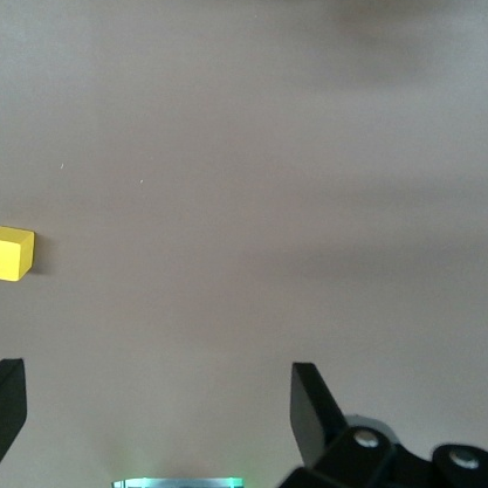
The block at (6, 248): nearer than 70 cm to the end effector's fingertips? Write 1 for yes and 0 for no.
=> 1
